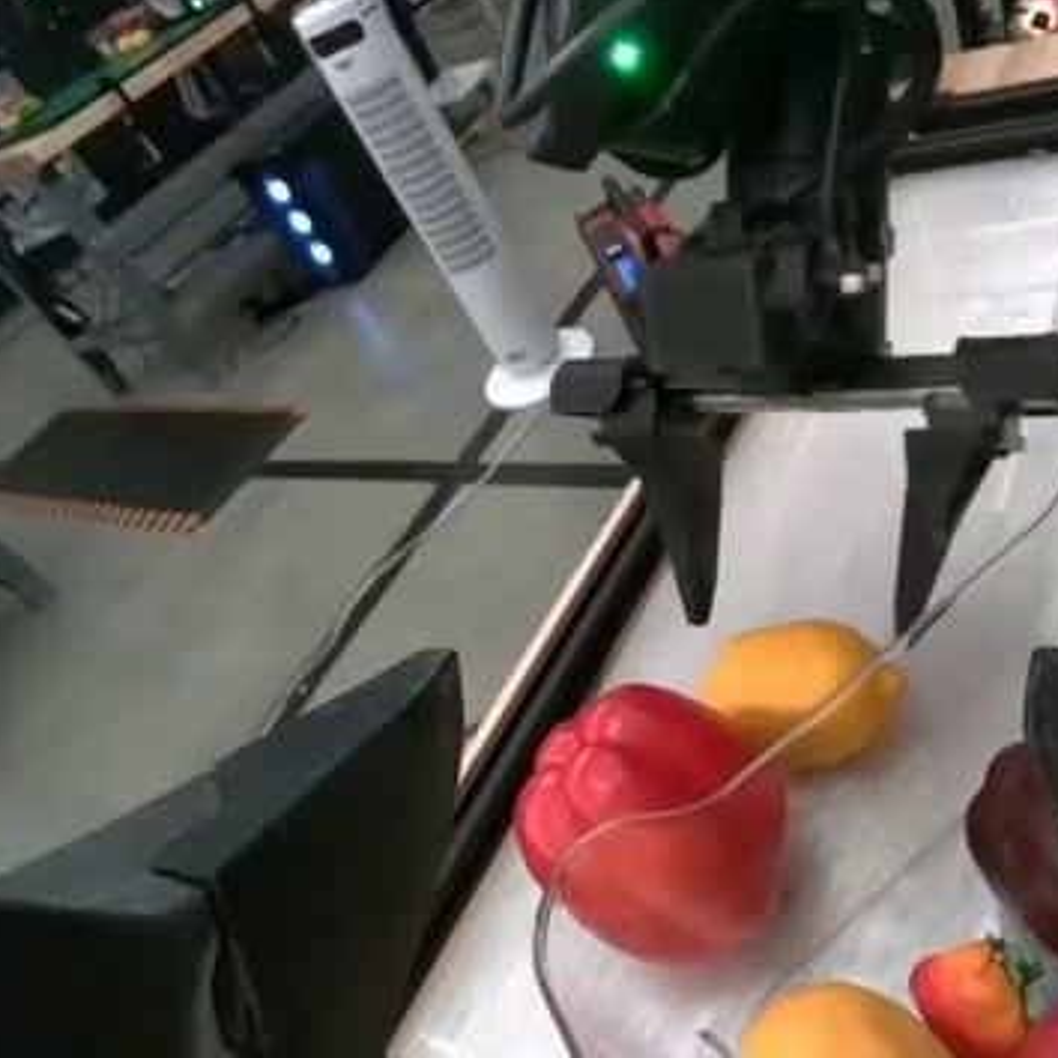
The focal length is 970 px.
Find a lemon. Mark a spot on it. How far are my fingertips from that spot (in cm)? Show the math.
Where the fingertips would meet: pixel (745, 699), depth ≈ 11.0 cm
Lemon: pixel (802, 691), depth ≈ 33.6 cm
Forward = object depth - fingertip depth = 33.6 - 11.0 = 22.6 cm
Right of the fingertips ≈ 4.1 cm
Down from the fingertips ≈ 3.7 cm
Straight-line distance = √(forward² + right² + down²) = √(22.6² + 4.1² + 3.7²) = 23.3 cm
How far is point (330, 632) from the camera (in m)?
2.006
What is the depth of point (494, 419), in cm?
236.9
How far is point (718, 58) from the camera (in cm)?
27.5
